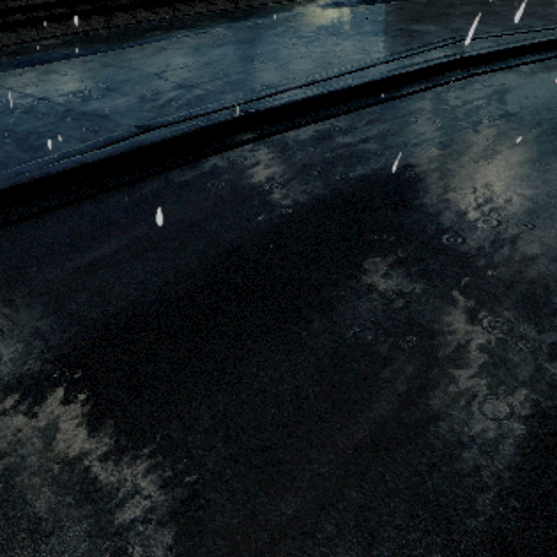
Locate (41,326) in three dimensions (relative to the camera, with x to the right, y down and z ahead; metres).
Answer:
(-2.11, 0.48, 5.33)

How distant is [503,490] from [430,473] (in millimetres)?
469

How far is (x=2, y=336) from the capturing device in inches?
206

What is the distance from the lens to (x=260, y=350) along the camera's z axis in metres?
4.75

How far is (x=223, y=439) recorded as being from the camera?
3.94m

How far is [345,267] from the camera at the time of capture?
5793 mm

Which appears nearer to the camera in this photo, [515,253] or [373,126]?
[515,253]

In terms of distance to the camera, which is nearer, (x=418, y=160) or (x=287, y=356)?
(x=287, y=356)

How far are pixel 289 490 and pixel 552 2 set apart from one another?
17542mm

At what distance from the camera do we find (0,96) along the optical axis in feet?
36.1

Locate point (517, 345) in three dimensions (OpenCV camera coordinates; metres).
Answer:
(2.00, 0.57, 4.52)

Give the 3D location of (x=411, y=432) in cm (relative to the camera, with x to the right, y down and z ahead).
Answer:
(95, 110, 382)

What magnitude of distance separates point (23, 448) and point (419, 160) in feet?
20.4

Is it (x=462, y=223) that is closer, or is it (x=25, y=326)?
(x=25, y=326)

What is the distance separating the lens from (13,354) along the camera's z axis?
5.00 meters

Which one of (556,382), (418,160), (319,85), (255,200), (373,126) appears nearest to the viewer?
(556,382)

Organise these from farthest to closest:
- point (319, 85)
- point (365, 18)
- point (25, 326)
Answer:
point (365, 18) → point (319, 85) → point (25, 326)

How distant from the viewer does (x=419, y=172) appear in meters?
7.73

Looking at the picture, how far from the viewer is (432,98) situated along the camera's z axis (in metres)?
10.5

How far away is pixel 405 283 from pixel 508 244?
1.37 meters

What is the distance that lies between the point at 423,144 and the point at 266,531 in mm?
6757

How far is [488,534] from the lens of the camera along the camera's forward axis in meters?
3.07

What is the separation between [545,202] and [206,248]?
4029 millimetres
